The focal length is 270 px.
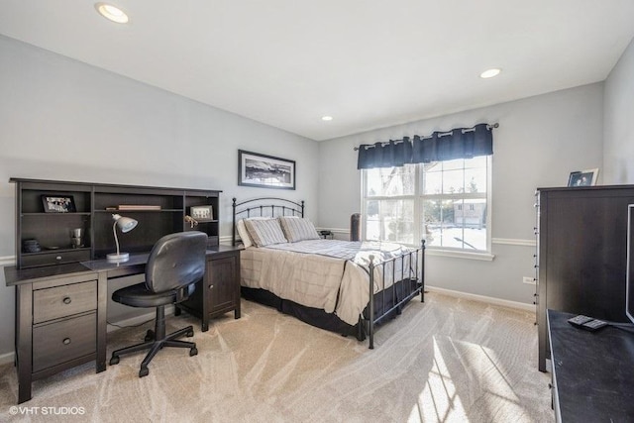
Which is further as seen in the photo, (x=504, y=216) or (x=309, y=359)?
(x=504, y=216)

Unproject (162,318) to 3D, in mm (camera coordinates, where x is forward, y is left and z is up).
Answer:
(2223, 1264, -878)

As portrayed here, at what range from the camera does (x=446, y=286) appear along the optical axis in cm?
374

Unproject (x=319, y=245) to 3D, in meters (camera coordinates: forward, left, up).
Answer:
(3.55, -0.03, -0.44)

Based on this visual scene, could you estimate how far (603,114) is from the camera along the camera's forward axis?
2730mm

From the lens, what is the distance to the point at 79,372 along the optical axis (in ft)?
6.45

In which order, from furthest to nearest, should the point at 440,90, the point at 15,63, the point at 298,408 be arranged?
the point at 440,90
the point at 15,63
the point at 298,408

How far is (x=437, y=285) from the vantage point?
12.5ft

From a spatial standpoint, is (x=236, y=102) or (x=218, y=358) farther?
(x=236, y=102)

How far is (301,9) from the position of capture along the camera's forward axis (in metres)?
1.79

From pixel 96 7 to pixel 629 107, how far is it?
156 inches

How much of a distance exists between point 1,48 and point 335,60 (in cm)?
260

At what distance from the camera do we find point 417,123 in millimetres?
3953

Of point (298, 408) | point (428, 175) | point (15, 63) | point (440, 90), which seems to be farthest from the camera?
point (428, 175)

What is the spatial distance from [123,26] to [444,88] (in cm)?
294

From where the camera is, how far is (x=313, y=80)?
109 inches

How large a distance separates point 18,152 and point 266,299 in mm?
2582

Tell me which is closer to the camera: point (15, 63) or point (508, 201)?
point (15, 63)

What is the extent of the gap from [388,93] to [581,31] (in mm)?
1563

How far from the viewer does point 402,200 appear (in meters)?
4.17

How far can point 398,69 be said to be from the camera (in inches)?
99.8

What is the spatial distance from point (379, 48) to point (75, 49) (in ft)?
8.23

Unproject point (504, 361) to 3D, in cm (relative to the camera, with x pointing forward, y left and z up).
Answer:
(213, -148, -118)
